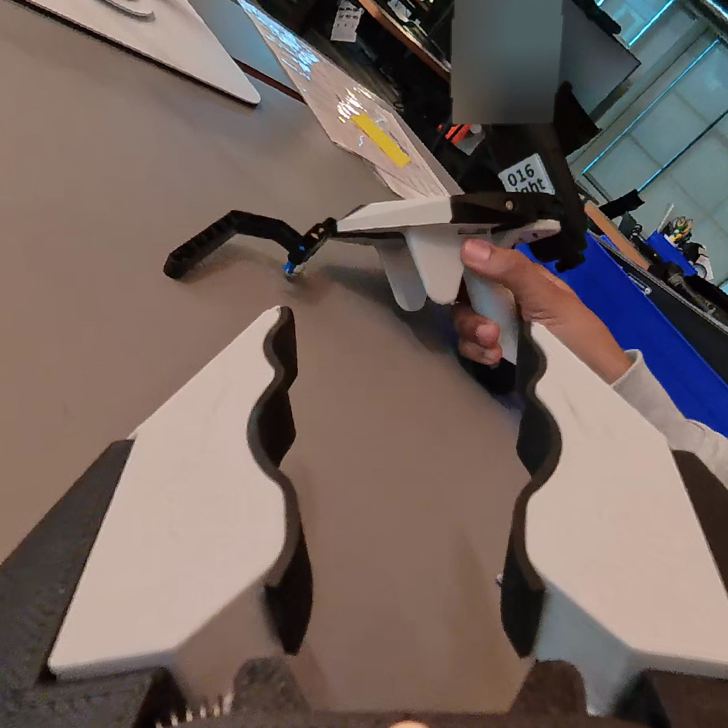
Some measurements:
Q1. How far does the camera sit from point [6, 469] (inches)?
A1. About 5.7 in

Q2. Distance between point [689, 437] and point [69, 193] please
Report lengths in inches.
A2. About 14.1 in

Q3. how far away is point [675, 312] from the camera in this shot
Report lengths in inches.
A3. About 20.8 in

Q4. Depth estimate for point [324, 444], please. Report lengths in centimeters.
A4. About 22.8 cm

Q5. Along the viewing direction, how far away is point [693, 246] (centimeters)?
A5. About 245.4 cm

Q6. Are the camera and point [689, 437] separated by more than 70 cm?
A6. No

